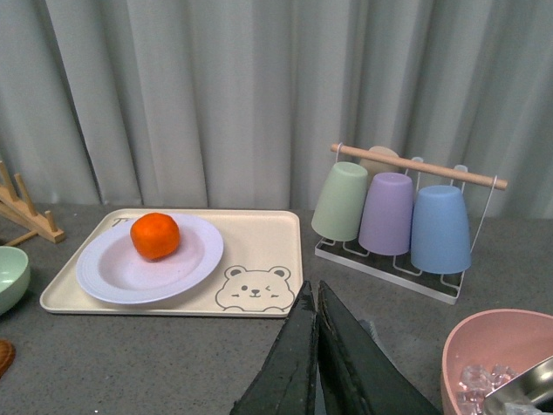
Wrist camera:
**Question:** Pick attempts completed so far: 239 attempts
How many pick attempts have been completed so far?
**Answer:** So far, 239 pick attempts have been completed.

**Question:** Which lies at a shorter distance from the camera: point (x=337, y=315) or point (x=175, y=117)? Answer in a sentence.
**Answer:** The closer one is point (x=337, y=315).

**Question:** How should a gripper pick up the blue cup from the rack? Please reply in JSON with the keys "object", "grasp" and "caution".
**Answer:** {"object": "blue cup", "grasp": "hold it gently around its sides and lift it clear of the peg it hangs on", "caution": "avoid bumping the neighbouring cup or tipping the rack"}

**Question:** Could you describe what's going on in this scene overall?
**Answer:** A dark gripper reaches over a grey surface set with kitchen items in front of a grey curtain. A cream tray holds a pale plate with a round orange object on it, and a rack to the right holds colourful upside-down cups. A pink bowl with clear pieces and a metallic object sits at the lower right, and part of a green bowl shows on the left.

**Question:** How far off is the cup rack at (x=388, y=269) from whoever took this picture? Tell me briefly.
**Answer:** 0.550 meters.

**Question:** Identify whichever of point (x=235, y=308) and point (x=79, y=219) lies farther from the camera. Tell me briefly.
**Answer:** Looks like point (x=79, y=219).

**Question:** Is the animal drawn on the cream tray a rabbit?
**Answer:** No, it's a bear.

**Question:** Could you tell me how far apart the cup rack at (x=388, y=269) and point (x=175, y=117) really are? Tell me briefly.
**Answer:** Roughly 0.452 meters in a straight line.

